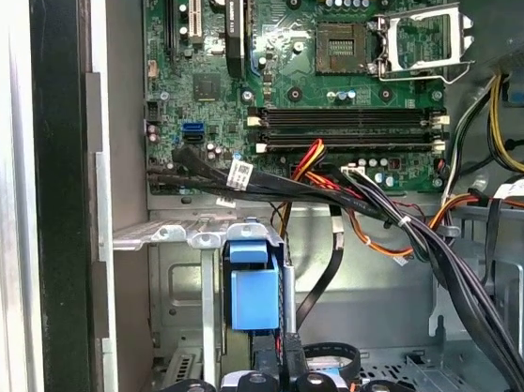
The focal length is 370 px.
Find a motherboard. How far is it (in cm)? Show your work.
Location: (263, 66)
Opposite edges: (146, 83), (443, 83)
Apparent size = 443 - 146 = 297 px
Real size ≈ 24.3 cm
Distance = focal length · real size / apparent size = 370 · 24.3 / 297 = 30.3 cm
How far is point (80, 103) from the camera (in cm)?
14.3
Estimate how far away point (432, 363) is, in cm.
32.1
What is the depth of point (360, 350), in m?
0.332
